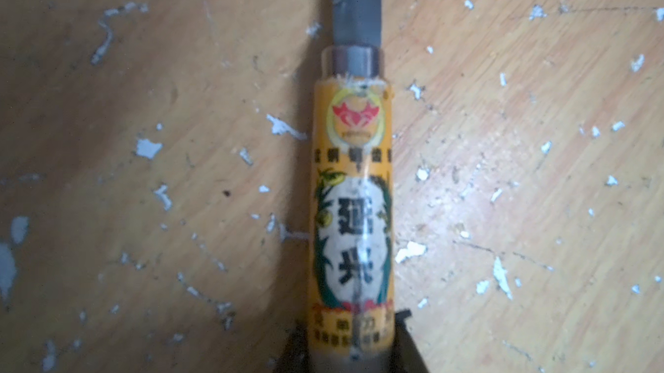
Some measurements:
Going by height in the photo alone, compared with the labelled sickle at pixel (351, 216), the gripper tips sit lower.
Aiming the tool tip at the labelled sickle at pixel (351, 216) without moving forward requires 0.1 inches to the right and 1.6 inches up.
